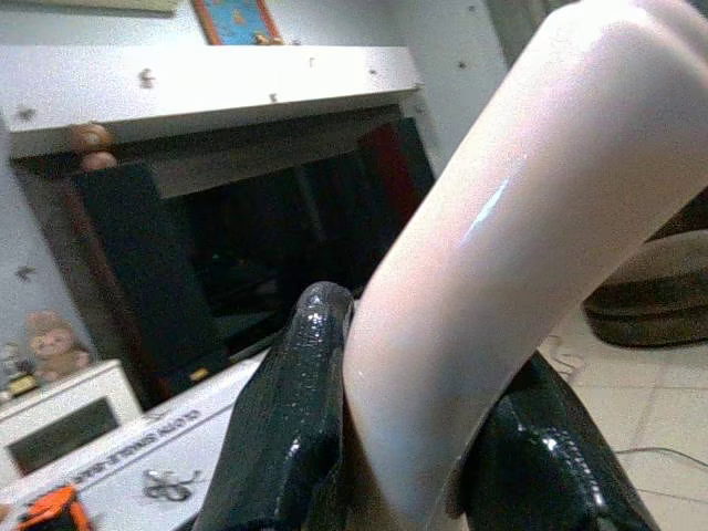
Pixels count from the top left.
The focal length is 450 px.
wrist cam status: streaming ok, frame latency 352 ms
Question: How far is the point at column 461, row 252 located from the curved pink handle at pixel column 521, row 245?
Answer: Going straight from the point at column 461, row 252 to the curved pink handle at pixel column 521, row 245 covers 0.007 metres.

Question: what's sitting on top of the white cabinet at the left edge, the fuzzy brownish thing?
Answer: It's a plush toy with long ears.

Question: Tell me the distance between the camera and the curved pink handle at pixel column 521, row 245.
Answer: The z-distance from the camera to the curved pink handle at pixel column 521, row 245 is 0.056 metres.

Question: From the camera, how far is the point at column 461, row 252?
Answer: From the viewpoint of this photo, the point at column 461, row 252 is 0.058 metres away.

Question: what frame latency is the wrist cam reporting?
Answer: The wrist cam is reporting a frame latency of 352 ms.

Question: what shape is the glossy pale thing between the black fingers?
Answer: thick, rounded tube with a bend

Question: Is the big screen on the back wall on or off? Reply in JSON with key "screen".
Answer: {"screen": "off"}

